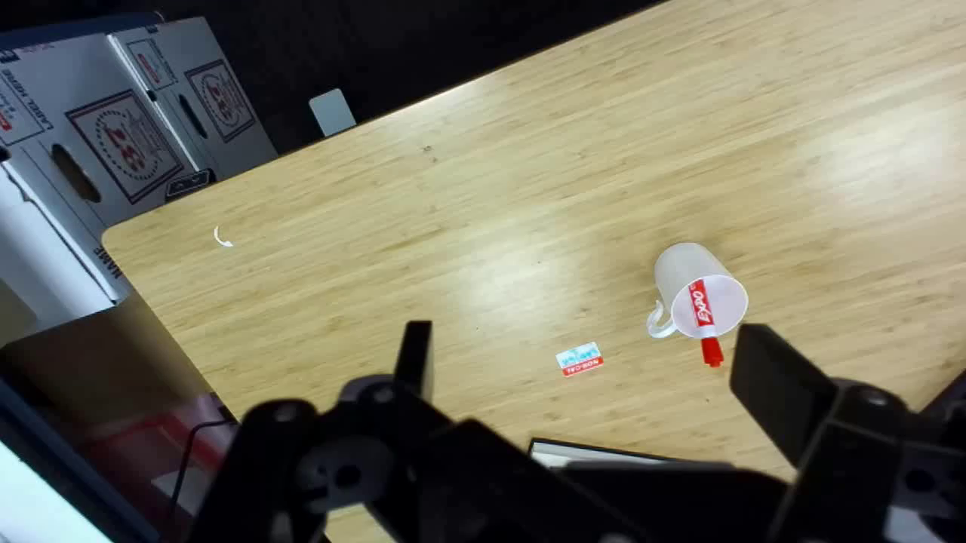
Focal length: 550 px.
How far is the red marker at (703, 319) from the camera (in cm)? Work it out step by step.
Actual size ≈ 8.7 cm
Edge pixels: (694, 281), (715, 366)
Size in pixels = √((715 − 694)² + (366 − 281)²) = 88 px
Distance = focal length × actual size ÷ size in pixels = 550 × 8.7 ÷ 88 = 54.4 cm
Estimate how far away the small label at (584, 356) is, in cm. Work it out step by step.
Actual size ≈ 5.2 cm
Edge pixels: (559, 366), (599, 352)
Size in pixels = √((599 − 559)² + (366 − 352)²) = 42 px
Distance = focal length × actual size ÷ size in pixels = 550 × 5.2 ÷ 42 = 68.1 cm
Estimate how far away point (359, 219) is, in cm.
60.2
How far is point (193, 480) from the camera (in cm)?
102.8
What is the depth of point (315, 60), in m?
1.293
